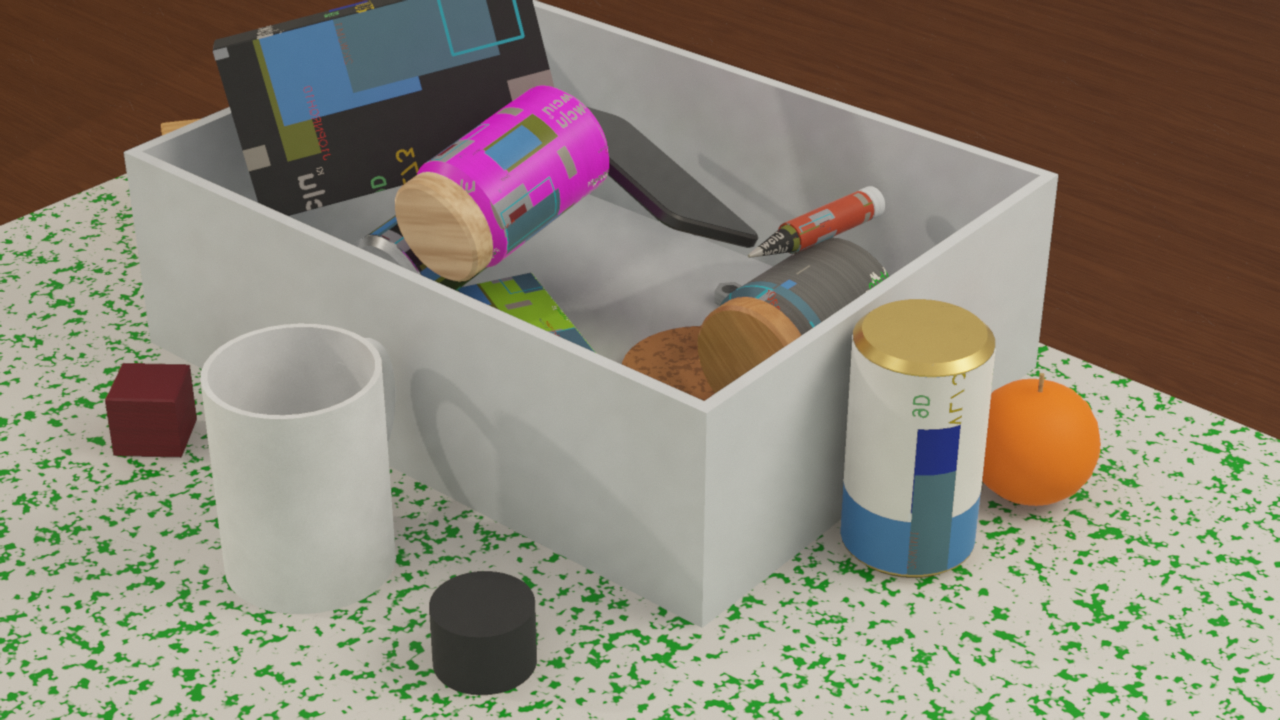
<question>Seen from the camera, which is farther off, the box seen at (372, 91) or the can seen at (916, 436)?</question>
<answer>The box.</answer>
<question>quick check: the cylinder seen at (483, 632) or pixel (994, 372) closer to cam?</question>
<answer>The cylinder seen at (483, 632).</answer>
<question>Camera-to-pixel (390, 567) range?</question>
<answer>40.6 inches.</answer>
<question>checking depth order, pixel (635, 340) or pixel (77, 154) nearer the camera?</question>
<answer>Pixel (635, 340).</answer>
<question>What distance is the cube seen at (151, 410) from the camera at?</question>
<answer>43.3 inches.</answer>
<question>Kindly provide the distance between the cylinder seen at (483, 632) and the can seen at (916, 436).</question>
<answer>8.6 inches.</answer>
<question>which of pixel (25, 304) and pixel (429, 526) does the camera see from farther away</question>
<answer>Pixel (25, 304).</answer>
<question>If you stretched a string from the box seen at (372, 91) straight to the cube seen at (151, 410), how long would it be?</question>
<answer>8.2 inches.</answer>
